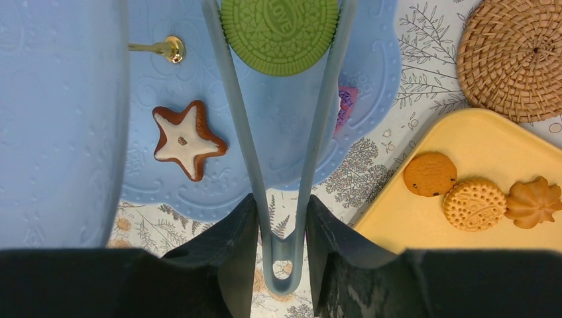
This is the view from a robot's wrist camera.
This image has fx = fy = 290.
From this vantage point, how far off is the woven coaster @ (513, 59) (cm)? About 21.1 cm
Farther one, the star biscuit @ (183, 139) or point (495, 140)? Point (495, 140)
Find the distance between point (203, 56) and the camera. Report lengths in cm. About 16.1 cm
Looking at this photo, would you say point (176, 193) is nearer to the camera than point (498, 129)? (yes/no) Yes
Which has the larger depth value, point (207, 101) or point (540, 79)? Point (540, 79)
